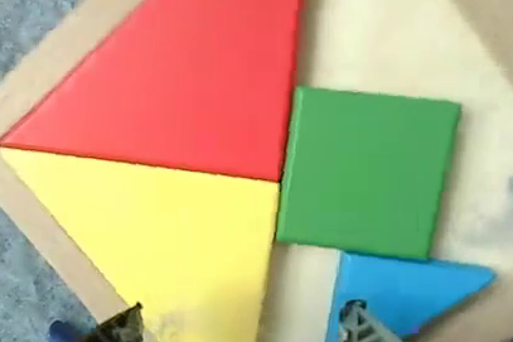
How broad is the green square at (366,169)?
36 mm.
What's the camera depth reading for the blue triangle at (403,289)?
135 mm.
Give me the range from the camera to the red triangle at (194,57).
129 mm.
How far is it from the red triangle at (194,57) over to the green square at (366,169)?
46 mm.
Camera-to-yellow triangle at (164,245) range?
141 mm.
